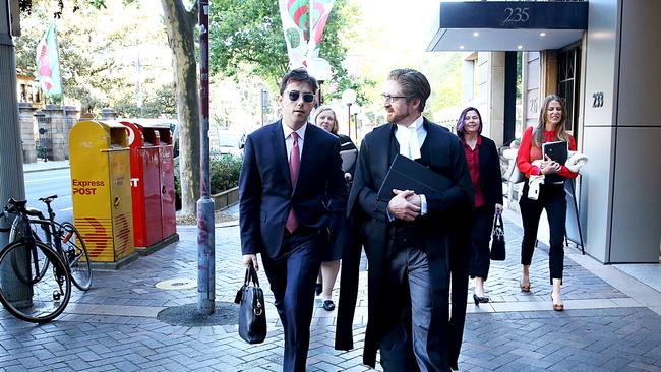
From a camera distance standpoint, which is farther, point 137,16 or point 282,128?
point 137,16

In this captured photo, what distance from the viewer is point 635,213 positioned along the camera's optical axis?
7.30 metres

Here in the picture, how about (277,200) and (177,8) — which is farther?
(177,8)

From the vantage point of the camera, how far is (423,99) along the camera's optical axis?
3.38 m

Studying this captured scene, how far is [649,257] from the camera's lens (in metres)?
7.29

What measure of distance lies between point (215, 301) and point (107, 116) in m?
35.1

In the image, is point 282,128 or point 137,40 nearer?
point 282,128

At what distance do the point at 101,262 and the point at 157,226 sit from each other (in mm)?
1385

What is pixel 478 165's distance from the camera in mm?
5508

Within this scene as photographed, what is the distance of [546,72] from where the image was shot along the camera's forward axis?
454 inches

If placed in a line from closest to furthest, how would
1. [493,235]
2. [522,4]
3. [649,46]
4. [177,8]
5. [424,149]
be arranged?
[424,149], [493,235], [649,46], [522,4], [177,8]

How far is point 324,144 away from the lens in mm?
3904

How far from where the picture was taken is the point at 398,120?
3.36 meters

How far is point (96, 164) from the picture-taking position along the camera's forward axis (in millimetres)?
7203

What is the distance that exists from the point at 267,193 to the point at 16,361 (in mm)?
2426

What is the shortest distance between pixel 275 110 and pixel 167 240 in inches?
2198

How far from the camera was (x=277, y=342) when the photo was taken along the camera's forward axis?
16.0 ft

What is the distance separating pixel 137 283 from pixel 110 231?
0.85 meters

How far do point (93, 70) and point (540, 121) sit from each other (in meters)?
38.4

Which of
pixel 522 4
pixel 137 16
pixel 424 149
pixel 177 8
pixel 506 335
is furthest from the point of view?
pixel 137 16

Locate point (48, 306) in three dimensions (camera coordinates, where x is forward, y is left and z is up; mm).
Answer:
(5855, 2802, -1197)

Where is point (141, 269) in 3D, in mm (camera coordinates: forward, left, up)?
(7477, 2392, -1064)

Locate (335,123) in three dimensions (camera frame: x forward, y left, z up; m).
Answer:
(6.16, -0.05, 0.65)
